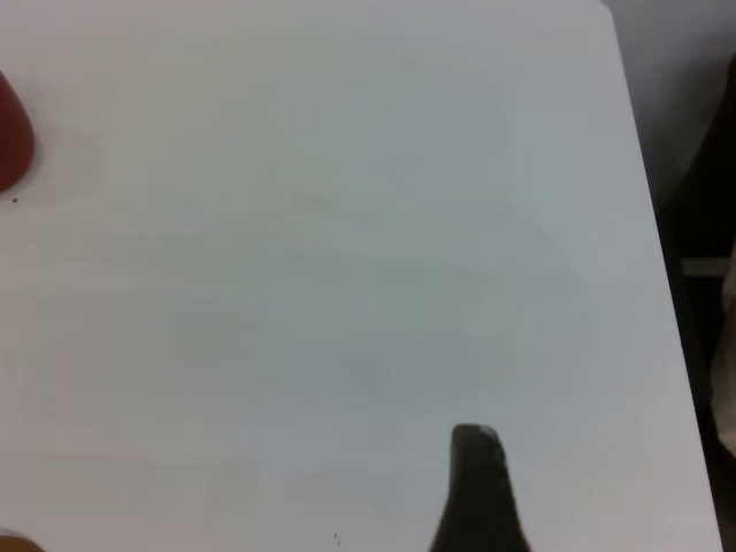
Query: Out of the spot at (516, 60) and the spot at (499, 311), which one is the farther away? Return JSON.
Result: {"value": "spot at (516, 60)"}
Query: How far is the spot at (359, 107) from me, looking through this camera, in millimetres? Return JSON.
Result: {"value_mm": 589}
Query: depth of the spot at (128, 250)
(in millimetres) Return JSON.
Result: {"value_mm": 500}
